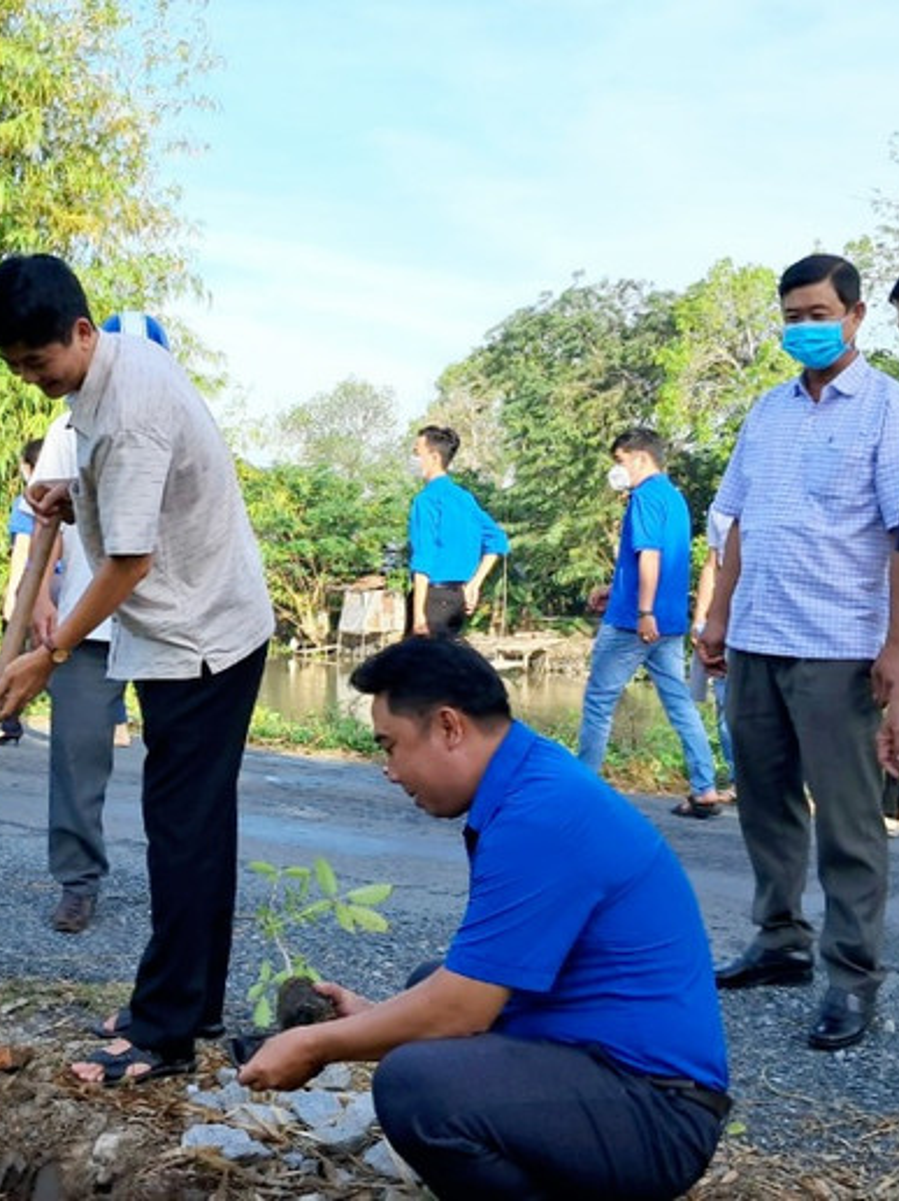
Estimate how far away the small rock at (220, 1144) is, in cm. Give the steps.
Edges: (181, 1136), (272, 1152)
Actual size ≈ 19.3 cm
Size in the image = sqrt((272 - 181)^2 + (1152 - 1136)^2) = 92 px
Focal length ≈ 1670 px
Depth = focal length * actual size / size in the image = 1670 * 19.3 / 92 = 350.3 cm
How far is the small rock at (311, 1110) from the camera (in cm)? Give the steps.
Edges: (282, 1104), (343, 1100)
Actual size ≈ 13.5 cm
Size in the image = sqrt((343 - 282)^2 + (1104 - 1100)^2) = 61 px
Depth = focal length * actual size / size in the image = 1670 * 13.5 / 61 = 369.6 cm
